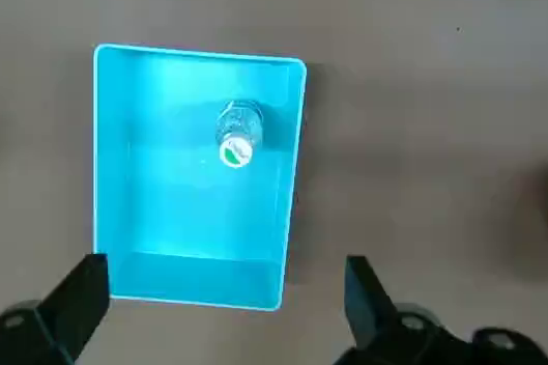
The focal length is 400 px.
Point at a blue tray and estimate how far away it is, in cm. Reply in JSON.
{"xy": [192, 228], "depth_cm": 59.8}
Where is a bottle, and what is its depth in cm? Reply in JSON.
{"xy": [240, 119], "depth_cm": 45.6}
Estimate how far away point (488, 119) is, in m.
0.56
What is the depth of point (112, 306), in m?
0.63
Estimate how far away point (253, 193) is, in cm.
58.6
